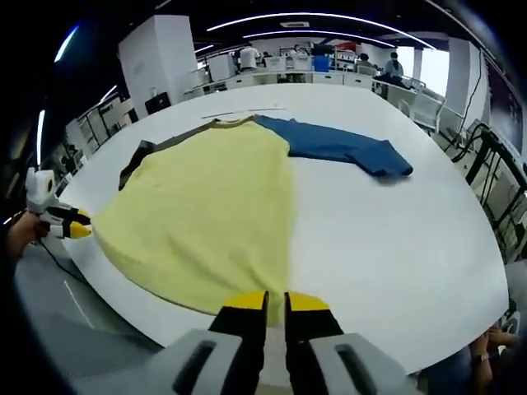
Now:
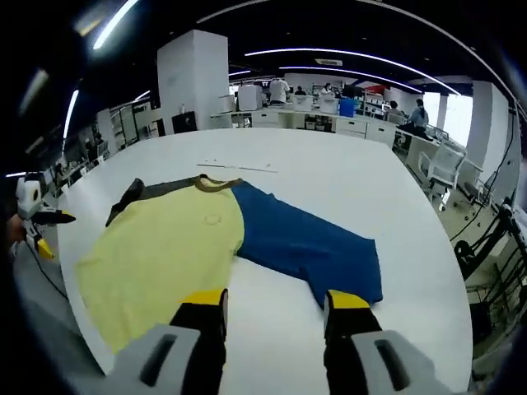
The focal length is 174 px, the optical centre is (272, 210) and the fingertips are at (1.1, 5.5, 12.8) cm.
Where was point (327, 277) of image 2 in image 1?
[368, 159]
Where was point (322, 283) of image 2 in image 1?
[367, 162]
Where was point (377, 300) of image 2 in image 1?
[409, 172]
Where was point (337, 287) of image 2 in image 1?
[378, 164]
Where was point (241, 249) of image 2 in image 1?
[291, 152]
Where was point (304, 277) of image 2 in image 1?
[351, 161]
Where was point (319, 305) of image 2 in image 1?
[374, 175]
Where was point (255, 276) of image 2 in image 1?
[313, 168]
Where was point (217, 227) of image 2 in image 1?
[258, 145]
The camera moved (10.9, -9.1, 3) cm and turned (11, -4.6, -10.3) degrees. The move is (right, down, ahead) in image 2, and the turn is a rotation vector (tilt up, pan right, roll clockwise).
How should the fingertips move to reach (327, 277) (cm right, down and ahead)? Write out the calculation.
Match in image 1: (368, 159)
Lens distortion: too large to triangulate
Depth ≈ 20.1 cm
Right of the camera ≈ 7.0 cm
Down from the camera ≈ 8.6 cm
Offset = (right, down, depth) − fingertips = (7.0, 8.6, 20.1) − (1.1, 5.5, 12.8) = (5.9, 3.1, 7.3) cm
Between the fingers? no
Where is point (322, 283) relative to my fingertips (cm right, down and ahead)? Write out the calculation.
Match in image 1: (367, 162)
Lens distortion: too large to triangulate
Depth ≈ 19.7 cm
Right of the camera ≈ 6.2 cm
Down from the camera ≈ 9.1 cm
Offset = (right, down, depth) − fingertips = (6.2, 9.1, 19.7) − (1.1, 5.5, 12.8) = (5.1, 3.6, 6.9) cm
Between the fingers? no
